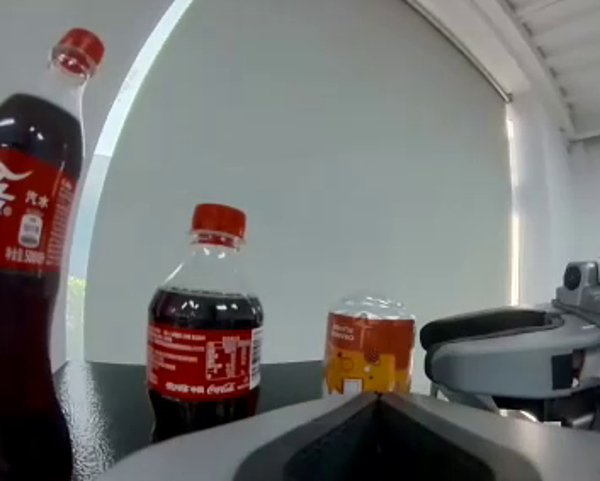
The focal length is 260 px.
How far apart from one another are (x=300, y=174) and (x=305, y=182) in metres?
0.03

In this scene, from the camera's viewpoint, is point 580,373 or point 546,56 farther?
point 546,56

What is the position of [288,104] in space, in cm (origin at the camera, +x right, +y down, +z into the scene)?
(-4.6, -37.1, 68.8)

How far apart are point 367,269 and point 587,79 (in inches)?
93.52

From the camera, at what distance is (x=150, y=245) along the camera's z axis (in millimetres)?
541

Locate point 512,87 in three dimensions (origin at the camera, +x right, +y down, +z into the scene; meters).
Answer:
(1.308, -1.085, 1.196)

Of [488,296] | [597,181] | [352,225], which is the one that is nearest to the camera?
[352,225]

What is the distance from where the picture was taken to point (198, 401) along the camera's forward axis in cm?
10.8

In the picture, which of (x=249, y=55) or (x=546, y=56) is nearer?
(x=249, y=55)

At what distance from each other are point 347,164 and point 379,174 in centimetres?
12.1

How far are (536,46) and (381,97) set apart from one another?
4.966 feet

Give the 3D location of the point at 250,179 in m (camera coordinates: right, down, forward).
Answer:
(-0.120, -0.146, 0.633)

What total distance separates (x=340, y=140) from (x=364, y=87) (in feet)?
0.82

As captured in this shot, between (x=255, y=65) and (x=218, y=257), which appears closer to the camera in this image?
(x=218, y=257)

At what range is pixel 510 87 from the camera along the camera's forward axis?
120.0 centimetres

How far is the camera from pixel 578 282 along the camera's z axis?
3.98 inches

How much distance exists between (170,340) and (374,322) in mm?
112

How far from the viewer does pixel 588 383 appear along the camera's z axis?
6.5 cm

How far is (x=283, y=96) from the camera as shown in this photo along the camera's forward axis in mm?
685

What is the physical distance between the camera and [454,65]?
105.9 centimetres

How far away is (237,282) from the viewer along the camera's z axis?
139mm

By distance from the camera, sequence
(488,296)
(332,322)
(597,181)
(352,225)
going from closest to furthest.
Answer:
(332,322), (352,225), (488,296), (597,181)

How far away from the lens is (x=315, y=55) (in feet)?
2.42
